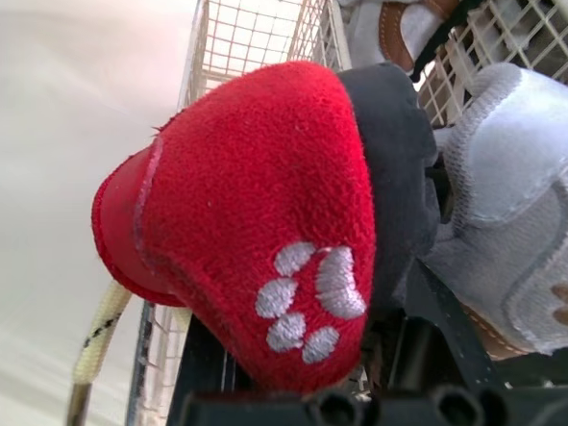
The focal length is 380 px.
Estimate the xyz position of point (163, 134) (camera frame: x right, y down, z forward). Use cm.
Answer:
(-2.2, -1.4, 6.8)

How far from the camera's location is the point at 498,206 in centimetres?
7.2

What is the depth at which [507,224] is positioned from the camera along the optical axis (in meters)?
0.072

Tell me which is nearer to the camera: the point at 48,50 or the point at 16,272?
the point at 16,272

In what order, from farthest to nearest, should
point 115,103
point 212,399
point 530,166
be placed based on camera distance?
point 115,103
point 530,166
point 212,399

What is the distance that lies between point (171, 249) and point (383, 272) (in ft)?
0.114

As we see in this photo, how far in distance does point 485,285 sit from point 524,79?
4.3cm

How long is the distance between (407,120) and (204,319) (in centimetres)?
4.6

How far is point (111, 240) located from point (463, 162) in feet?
0.240

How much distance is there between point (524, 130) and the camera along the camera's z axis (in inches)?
2.79

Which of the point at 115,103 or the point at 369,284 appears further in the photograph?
the point at 115,103

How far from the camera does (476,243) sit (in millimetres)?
78

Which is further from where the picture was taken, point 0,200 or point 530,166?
point 0,200

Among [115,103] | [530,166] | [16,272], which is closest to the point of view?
[530,166]

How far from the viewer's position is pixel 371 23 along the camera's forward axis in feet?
0.589

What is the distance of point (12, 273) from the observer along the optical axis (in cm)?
21.6

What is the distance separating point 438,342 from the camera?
63 millimetres

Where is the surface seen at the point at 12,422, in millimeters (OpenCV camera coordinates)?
(-133, 103, 183)

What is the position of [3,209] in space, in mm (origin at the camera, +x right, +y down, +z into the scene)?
(-176, -2, 234)

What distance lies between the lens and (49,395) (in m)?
0.192

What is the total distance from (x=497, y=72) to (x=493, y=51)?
100 millimetres

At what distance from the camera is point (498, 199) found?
7.2cm
